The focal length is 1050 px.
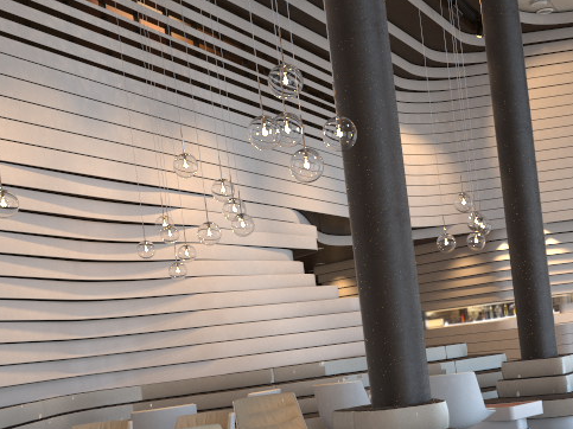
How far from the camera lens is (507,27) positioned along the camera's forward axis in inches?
418

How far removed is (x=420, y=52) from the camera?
17.4m

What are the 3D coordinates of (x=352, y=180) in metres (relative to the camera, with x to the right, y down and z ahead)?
(0.41, -0.20, 6.46)

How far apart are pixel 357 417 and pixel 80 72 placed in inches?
198

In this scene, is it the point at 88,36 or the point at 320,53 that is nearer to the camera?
the point at 88,36

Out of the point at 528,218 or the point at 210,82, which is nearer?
the point at 528,218

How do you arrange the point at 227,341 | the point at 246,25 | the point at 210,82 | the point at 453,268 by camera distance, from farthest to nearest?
the point at 453,268 → the point at 246,25 → the point at 210,82 → the point at 227,341

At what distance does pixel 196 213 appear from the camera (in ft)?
37.5

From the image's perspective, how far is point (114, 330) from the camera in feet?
35.2

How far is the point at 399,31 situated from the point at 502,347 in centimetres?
617

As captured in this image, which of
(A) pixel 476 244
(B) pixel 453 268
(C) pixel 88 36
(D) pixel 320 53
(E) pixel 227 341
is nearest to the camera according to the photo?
(A) pixel 476 244

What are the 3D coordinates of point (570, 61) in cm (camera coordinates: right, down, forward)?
(490, -264, 1823)

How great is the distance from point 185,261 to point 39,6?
8.26ft

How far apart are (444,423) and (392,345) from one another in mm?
570

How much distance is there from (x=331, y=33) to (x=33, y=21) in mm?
3809

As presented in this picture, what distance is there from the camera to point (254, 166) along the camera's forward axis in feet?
42.4

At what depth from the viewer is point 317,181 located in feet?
48.0

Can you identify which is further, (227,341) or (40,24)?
(227,341)

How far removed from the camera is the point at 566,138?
18.2 metres

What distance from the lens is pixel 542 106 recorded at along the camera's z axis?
60.1 ft

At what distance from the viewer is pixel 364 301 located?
6394 millimetres

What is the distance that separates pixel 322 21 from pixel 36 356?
700 cm

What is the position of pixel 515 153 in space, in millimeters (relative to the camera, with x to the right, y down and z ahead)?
(2285, -610, 10470)
